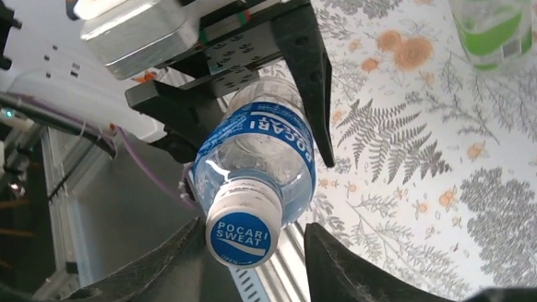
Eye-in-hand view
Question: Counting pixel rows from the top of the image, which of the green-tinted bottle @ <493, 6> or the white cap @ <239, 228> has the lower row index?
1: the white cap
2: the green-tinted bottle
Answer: 2: the green-tinted bottle

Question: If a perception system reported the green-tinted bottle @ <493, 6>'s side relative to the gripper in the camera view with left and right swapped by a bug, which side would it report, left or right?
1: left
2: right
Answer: 1: left

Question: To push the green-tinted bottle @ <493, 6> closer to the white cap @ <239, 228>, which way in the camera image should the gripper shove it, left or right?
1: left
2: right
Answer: 1: left

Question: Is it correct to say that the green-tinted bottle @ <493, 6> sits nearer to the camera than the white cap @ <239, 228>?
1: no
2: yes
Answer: 1: no

